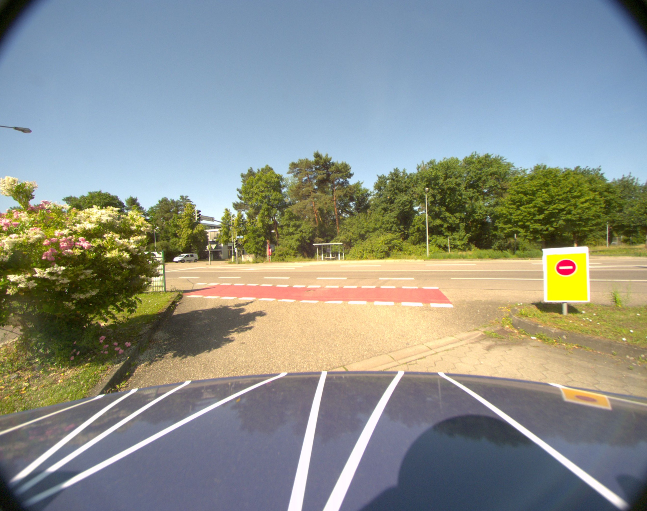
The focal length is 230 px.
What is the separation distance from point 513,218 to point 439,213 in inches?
354

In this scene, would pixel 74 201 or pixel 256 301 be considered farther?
pixel 74 201

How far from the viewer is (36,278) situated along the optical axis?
2.31 m

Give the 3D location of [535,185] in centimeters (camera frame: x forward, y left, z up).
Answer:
(2286, -2125, 733)

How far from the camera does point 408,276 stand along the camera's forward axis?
1119 cm

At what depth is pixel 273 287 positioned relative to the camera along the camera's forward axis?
32.1ft

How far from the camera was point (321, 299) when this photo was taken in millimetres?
7498

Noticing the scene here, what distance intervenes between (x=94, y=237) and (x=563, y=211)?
35.0 m

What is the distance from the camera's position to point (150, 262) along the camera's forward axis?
437 centimetres

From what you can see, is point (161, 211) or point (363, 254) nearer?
point (363, 254)

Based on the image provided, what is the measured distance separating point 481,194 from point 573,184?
1648 cm

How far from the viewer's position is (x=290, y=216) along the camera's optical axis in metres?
34.6

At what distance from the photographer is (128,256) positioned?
333 cm

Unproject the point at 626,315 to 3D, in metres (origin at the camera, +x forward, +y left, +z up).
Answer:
(4.45, -5.91, -1.13)

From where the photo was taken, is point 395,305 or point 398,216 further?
point 398,216

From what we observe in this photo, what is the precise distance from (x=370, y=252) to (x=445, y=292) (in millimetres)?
22878

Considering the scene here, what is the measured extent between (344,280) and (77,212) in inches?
2522

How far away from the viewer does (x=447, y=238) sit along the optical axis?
3218 cm

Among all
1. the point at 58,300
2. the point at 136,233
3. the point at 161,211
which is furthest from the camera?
the point at 161,211

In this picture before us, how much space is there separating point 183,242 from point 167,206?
668 inches

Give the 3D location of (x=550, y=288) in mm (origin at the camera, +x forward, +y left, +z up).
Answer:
(4183, -4159, -567)

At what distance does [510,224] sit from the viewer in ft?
81.4

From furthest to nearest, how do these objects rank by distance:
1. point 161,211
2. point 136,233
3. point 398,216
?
point 161,211, point 398,216, point 136,233
